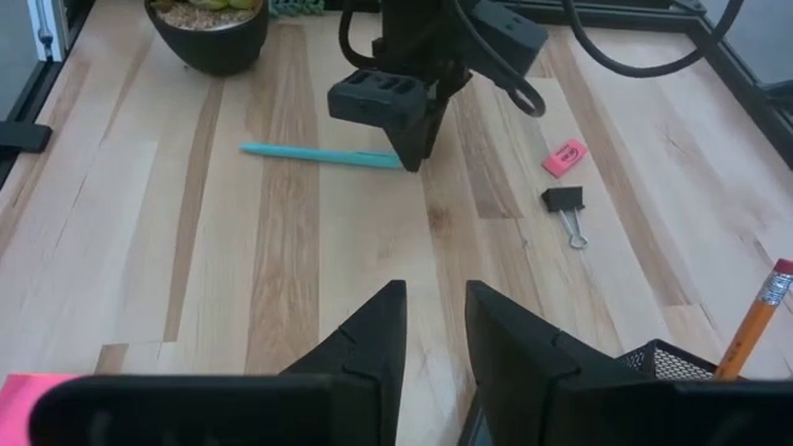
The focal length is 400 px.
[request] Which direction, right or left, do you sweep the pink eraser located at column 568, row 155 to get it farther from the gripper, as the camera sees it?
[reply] Right.
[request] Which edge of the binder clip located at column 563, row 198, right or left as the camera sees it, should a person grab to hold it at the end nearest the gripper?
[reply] Left.
